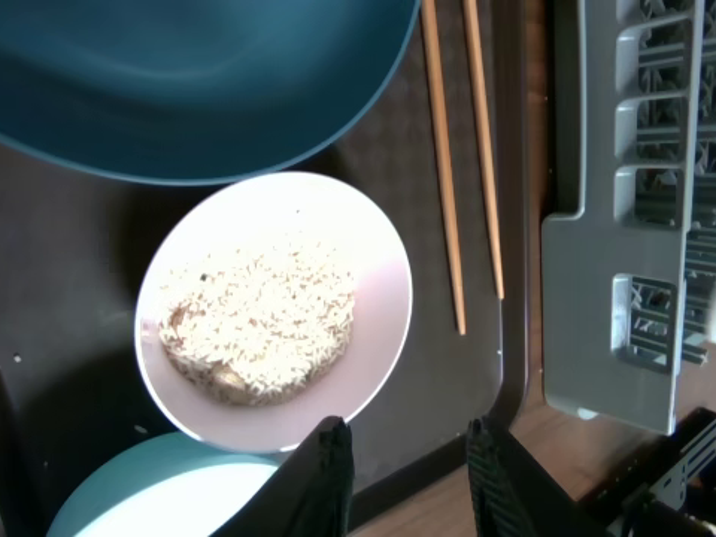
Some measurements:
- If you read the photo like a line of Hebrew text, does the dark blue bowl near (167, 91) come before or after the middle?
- After.
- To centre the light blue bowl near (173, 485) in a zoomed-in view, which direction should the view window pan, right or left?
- Left.
